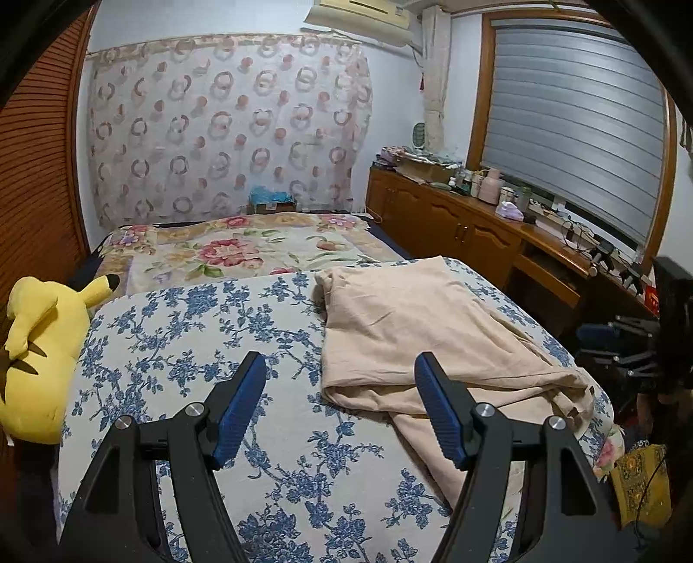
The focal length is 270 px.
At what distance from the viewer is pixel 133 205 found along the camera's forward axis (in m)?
1.466

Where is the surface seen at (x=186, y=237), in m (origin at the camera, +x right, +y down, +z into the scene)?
(-0.705, -0.252, 1.079)

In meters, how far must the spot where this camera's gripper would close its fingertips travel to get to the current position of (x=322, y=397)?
0.117

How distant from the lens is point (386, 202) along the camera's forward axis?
2003 millimetres

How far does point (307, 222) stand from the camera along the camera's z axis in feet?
4.339

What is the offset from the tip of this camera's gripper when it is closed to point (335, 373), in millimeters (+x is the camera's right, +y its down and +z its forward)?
(-3, 41, 111)

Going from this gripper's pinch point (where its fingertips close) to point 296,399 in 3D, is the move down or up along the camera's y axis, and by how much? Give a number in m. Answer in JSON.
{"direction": "down", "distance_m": 0.061}

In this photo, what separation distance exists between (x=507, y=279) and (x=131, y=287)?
5.373 feet

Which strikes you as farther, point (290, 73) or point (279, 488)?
point (290, 73)

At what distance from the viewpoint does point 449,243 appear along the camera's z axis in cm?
150.6

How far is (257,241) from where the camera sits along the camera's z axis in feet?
3.576

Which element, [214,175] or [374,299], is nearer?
[374,299]

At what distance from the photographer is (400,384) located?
0.238 meters

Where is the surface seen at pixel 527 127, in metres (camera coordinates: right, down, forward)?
(1.223, -1.065, 1.157)

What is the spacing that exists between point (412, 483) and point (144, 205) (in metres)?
2.146

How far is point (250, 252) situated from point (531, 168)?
1715 mm

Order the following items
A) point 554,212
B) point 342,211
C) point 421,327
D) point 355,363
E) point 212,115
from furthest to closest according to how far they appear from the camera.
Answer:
point 342,211 → point 212,115 → point 554,212 → point 421,327 → point 355,363

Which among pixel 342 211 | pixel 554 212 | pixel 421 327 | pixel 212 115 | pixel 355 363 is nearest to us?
pixel 355 363

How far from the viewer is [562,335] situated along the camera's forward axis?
95.0 centimetres

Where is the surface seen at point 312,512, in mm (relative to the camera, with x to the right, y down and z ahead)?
(-18, 155, 140)

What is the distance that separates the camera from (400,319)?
0.303 metres

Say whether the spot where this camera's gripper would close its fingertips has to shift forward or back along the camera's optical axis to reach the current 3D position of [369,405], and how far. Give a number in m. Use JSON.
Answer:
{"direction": "forward", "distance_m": 0.091}

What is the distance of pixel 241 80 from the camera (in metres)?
1.335

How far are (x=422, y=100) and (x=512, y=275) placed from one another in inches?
67.15

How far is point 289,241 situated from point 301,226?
18.8 cm

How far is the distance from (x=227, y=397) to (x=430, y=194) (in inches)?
69.26

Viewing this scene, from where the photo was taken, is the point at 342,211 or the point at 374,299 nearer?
the point at 374,299
